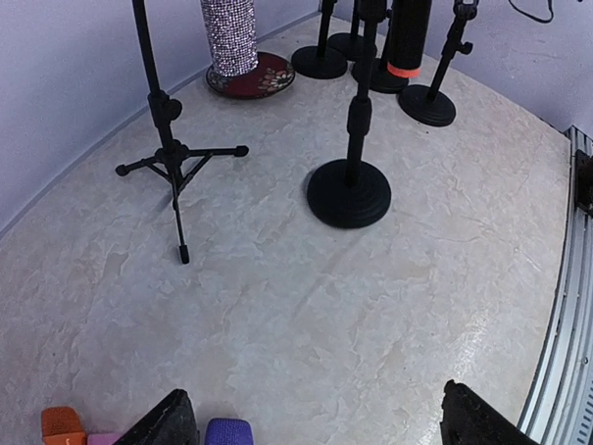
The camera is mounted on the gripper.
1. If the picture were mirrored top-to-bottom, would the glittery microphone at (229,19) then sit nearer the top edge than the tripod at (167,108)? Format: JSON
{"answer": "no"}
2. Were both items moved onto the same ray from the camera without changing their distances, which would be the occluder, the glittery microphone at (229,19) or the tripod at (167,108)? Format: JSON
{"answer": "the glittery microphone"}
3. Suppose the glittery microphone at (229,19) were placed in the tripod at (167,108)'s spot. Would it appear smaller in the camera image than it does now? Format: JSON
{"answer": "yes"}
